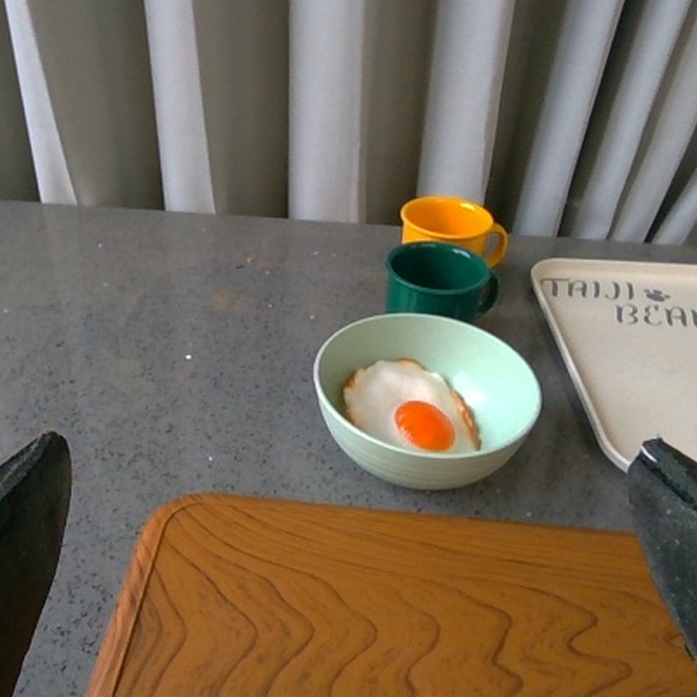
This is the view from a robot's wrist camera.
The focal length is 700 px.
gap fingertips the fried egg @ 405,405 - 32.5cm.
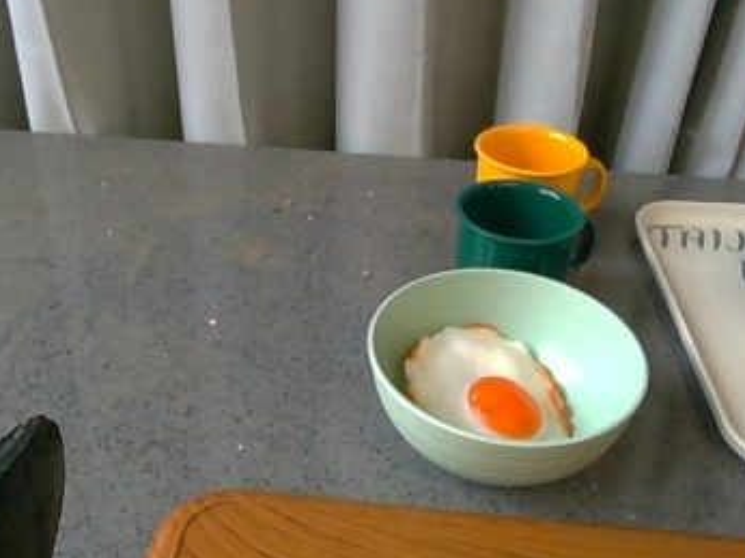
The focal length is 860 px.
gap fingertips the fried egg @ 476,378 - 33.0cm.
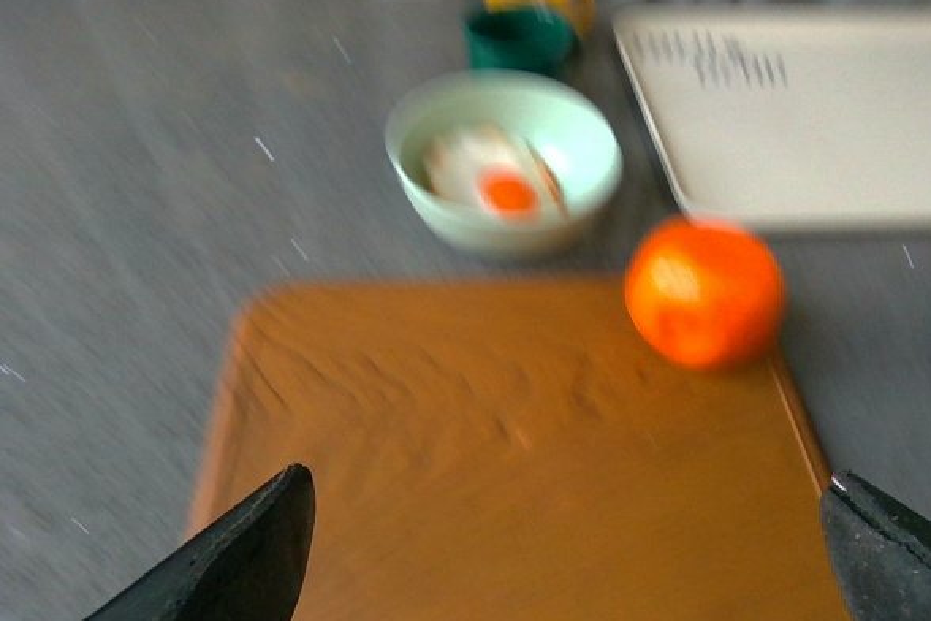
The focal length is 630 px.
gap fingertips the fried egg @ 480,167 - 31.6cm.
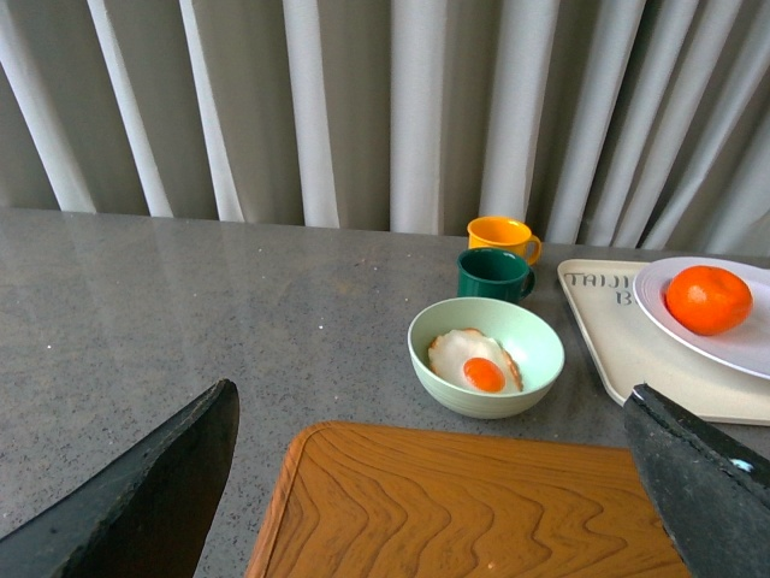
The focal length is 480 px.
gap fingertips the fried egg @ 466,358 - 32.8cm.
